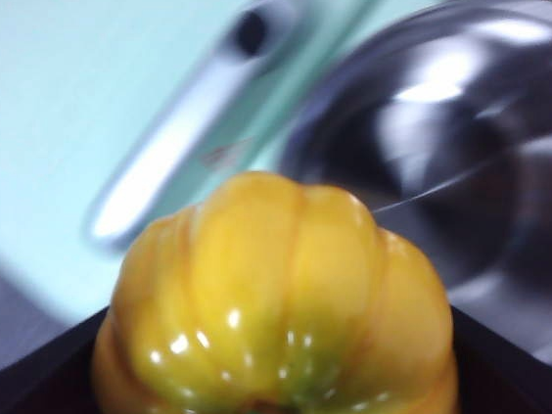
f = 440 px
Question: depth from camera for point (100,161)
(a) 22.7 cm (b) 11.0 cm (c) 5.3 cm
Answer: (a) 22.7 cm

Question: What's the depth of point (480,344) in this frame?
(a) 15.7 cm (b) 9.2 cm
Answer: (b) 9.2 cm

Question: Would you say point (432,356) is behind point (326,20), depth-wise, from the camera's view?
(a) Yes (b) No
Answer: (b) No

